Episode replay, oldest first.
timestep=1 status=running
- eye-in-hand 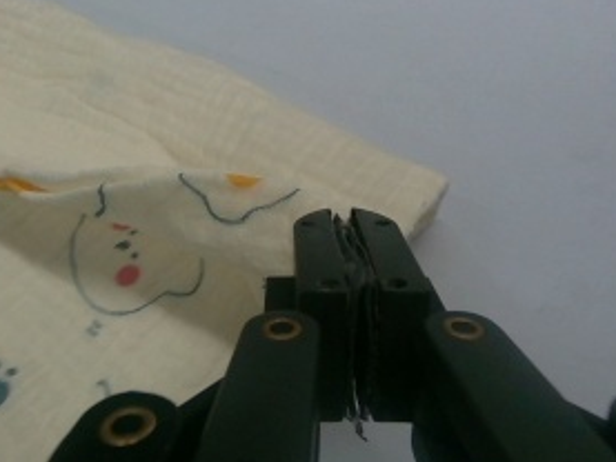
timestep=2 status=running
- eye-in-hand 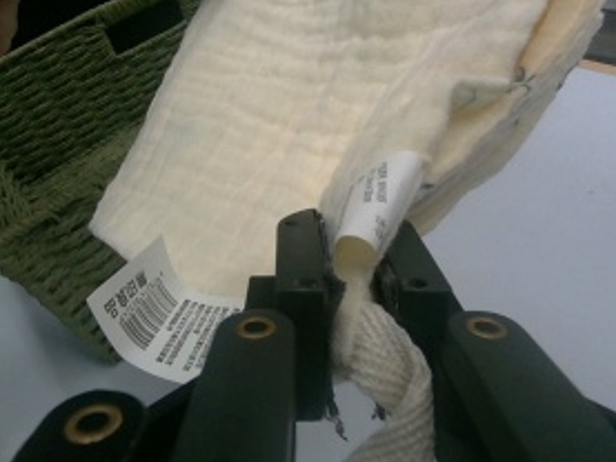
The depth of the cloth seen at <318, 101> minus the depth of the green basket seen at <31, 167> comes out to -0.297 meters.
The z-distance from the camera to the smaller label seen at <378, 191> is 0.095 meters.
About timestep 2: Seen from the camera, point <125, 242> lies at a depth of 0.175 meters.
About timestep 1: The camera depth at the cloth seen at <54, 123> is 0.192 meters.
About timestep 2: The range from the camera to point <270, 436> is 0.053 meters.
